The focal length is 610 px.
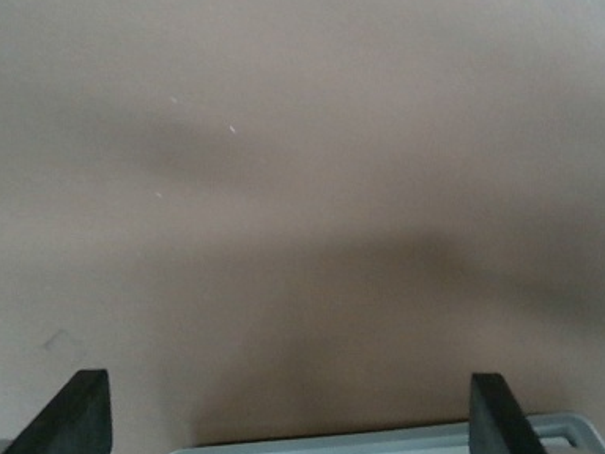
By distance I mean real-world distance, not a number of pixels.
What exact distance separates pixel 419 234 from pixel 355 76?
10.2 centimetres

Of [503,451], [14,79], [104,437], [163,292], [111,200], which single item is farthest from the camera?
[163,292]

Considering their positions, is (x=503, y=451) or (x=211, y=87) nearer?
(x=503, y=451)

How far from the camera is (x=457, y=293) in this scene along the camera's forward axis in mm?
379

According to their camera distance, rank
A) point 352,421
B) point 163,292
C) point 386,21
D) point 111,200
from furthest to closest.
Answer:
point 352,421
point 163,292
point 111,200
point 386,21

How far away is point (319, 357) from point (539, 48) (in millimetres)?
230

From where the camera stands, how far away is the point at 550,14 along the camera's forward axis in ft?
1.01

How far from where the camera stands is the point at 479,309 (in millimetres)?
384

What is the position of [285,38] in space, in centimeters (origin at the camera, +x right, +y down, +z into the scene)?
(-0.9, -10.0, 31.9)

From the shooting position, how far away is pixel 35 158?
0.35m

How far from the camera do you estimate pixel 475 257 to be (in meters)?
0.37

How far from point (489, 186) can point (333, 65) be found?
0.12 m

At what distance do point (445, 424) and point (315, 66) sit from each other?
25.6 cm

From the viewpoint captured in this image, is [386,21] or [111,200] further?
[111,200]

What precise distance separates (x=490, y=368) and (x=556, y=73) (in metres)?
0.19

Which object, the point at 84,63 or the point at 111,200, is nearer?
the point at 84,63

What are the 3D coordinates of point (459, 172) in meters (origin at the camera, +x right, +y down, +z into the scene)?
(0.090, -0.032, 0.347)

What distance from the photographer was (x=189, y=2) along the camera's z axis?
313 mm

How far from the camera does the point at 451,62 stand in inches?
12.64

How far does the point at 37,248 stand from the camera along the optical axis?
37.6 centimetres

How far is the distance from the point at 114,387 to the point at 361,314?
0.561ft

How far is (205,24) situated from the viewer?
318 millimetres

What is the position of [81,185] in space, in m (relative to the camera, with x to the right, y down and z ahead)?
(-0.128, -0.025, 0.358)
